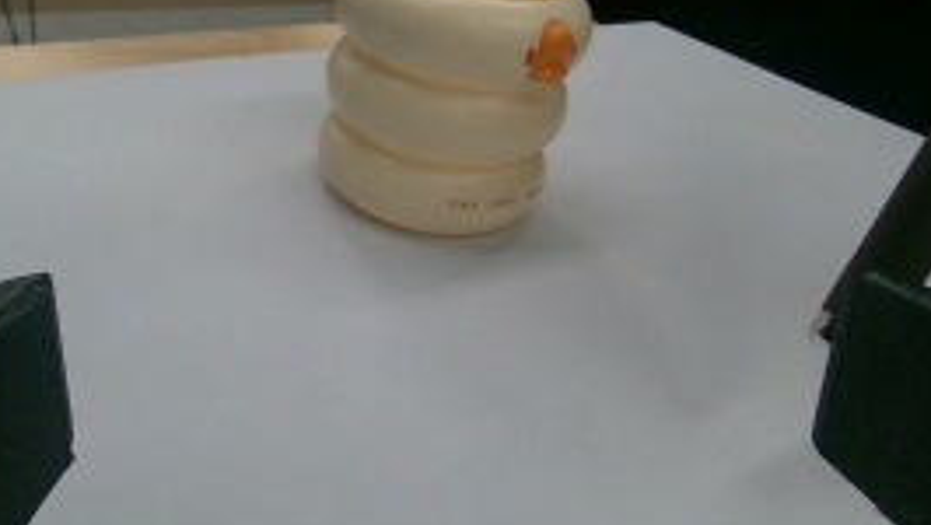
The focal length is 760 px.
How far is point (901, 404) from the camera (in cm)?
8.2
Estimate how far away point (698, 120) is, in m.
0.486
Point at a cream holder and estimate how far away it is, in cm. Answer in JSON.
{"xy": [467, 22], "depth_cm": 26.8}
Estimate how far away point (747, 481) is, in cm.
23.6
